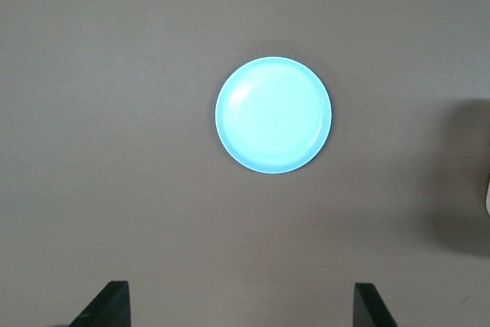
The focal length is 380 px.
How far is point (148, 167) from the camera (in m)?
0.645
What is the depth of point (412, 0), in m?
0.596
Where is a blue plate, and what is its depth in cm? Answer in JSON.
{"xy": [274, 109], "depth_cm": 61.8}
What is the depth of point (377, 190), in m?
0.632
